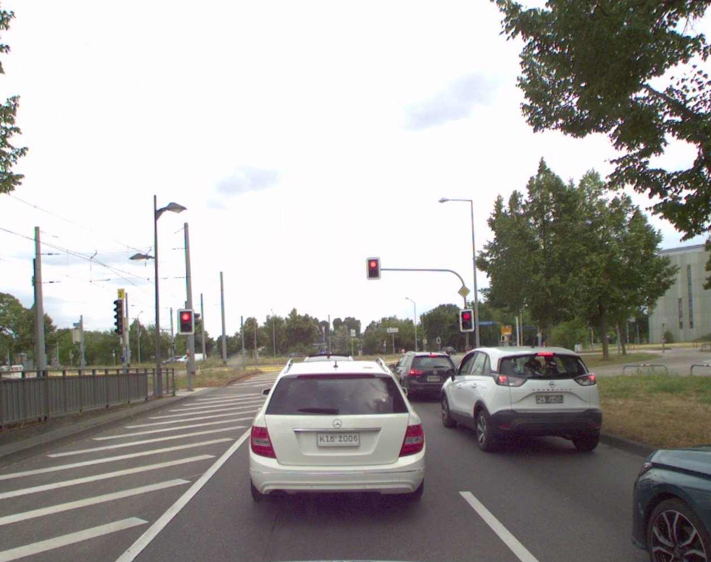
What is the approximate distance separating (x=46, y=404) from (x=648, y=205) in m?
11.1

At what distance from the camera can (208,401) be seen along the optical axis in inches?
659

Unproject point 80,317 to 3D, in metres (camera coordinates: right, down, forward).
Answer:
(-17.44, 2.33, 33.89)

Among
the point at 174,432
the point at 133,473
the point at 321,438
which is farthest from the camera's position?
the point at 174,432

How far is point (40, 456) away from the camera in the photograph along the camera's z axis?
7895 mm

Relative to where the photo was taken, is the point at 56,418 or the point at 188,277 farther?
the point at 188,277

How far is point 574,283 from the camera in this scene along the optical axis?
3041 centimetres

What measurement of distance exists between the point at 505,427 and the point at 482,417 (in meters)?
0.50

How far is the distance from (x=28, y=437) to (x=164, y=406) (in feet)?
19.5

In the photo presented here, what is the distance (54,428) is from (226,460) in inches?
173

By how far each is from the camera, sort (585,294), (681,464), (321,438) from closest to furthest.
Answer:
(681,464) → (321,438) → (585,294)

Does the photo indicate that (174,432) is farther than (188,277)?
No

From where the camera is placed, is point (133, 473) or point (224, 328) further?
point (224, 328)

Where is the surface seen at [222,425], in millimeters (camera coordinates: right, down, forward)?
(-2829, 3008, 11179)

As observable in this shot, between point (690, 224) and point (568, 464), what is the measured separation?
479 cm

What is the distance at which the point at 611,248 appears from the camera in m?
32.9

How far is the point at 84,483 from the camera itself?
6161mm

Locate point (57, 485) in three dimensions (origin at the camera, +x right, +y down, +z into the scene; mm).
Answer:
(-3516, 2360, 6028)

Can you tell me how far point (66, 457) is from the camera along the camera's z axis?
25.6 feet

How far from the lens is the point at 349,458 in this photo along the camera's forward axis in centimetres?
474

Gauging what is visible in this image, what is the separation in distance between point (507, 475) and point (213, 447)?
4.59 meters

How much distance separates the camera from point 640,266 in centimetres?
3911

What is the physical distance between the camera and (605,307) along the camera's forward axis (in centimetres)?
4057
